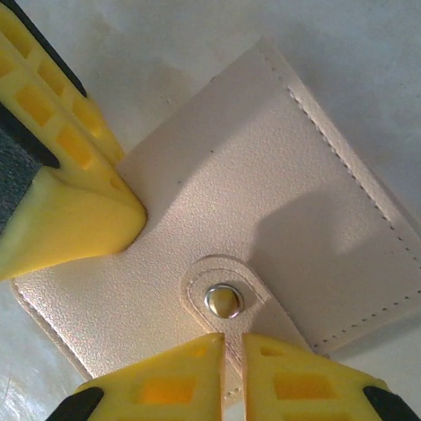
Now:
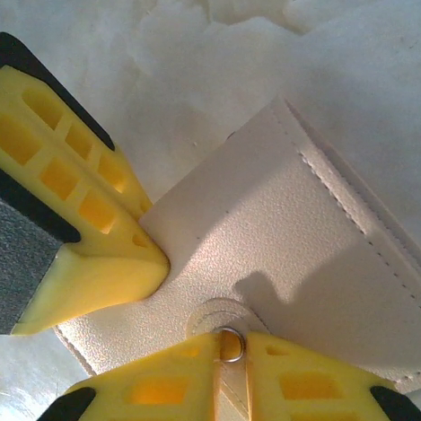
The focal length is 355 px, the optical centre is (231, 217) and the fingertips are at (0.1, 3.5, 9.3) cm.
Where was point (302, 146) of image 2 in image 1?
[289, 81]
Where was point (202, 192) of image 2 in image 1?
[185, 133]
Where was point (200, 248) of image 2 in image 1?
[181, 193]
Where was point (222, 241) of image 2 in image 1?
[206, 184]
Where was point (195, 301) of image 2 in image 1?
[174, 251]
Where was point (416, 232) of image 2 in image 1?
[389, 178]
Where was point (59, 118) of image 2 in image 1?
[30, 49]
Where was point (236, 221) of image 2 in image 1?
[221, 160]
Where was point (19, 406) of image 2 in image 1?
out of view
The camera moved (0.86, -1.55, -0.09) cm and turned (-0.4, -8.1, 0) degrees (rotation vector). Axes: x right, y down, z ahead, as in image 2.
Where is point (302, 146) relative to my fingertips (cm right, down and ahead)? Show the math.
In image 1: (289, 81)
Lens distortion: small
With the camera's turn undone = (289, 81) rotated by (0.4, 8.1, 0) degrees = (342, 73)
Shift in y = 73 - 146 = -73 px
Pixels from centre = 73 - 217 = -144 px
Depth = (focal length · move down - pixels from centre · move ahead) / shift = (355 · (-1.55) - (-144) · (-0.09)) / (-73) = (-550.25 - 12.96) / (-73) = -563.21 / (-73) = 7.7 cm
Right of the camera = (x - centre x) · depth / focal length = (302 - 231) · 7.7 / 355 = 1.5 cm
Down from the camera = (y - centre y) · depth / focal length = (146 - 217) · 7.7 / 355 = -1.5 cm
Offset = (right, down, depth) - fingertips = (1.5, -1.5, 7.7) - (0.1, 3.5, 9.3) = (1.4, -5.0, -1.6) cm
Is that point where the fingertips would close? no
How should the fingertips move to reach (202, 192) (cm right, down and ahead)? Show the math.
In image 1: (185, 133)
Lens distortion: small
With the camera's turn undone = (185, 133) rotated by (0.4, 8.1, 0) degrees = (235, 131)
Shift in y = 131 - 192 = -61 px
Pixels from centre = 131 - 217 = -86 px
Depth = (focal length · move down - pixels from centre · move ahead) / shift = (355 · (-1.55) - (-86) · (-0.09)) / (-61) = (-550.25 - 7.74) / (-61) = -557.99 / (-61) = 9.1 cm
Right of the camera = (x - centre x) · depth / focal length = (202 - 231) · 9.1 / 355 = -0.7 cm
Down from the camera = (y - centre y) · depth / focal length = (192 - 217) · 9.1 / 355 = -0.6 cm
Offset = (right, down, depth) - fingertips = (-0.7, -0.6, 9.1) - (0.1, 3.5, 9.3) = (-0.8, -4.1, -0.2) cm
Is that point where the fingertips would close? no
